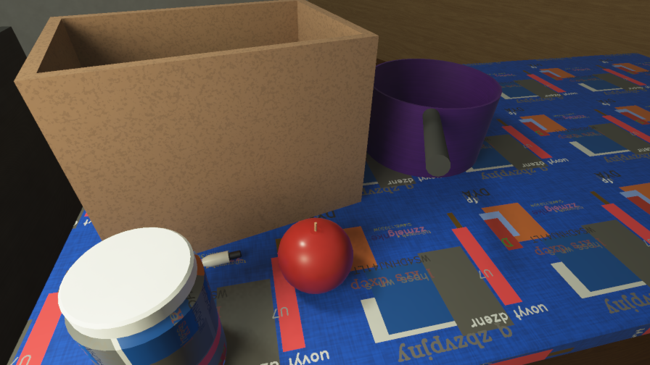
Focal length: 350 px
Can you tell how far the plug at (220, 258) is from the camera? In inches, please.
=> The camera is 15.2 in from the plug at (220, 258).
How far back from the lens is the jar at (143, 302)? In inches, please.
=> Its depth is about 8.3 in.
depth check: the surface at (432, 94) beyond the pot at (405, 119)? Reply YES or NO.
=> YES.
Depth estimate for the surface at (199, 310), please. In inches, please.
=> 9.4 in from the camera.
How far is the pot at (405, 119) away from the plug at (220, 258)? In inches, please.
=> My estimate is 11.8 in.
